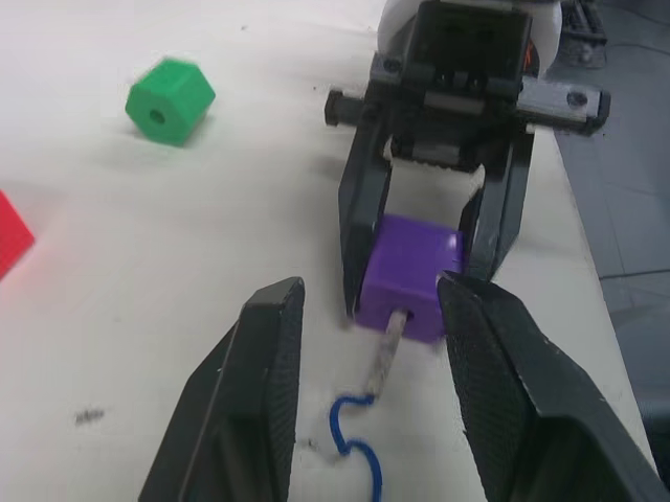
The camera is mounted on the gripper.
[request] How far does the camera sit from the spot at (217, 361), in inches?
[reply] 2.7
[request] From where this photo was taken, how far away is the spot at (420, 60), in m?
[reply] 0.127
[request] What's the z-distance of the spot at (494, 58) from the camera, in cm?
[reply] 12.4
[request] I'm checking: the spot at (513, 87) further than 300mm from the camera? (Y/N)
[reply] N
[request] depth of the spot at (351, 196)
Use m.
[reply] 0.137
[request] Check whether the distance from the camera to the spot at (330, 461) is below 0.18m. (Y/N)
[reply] Y
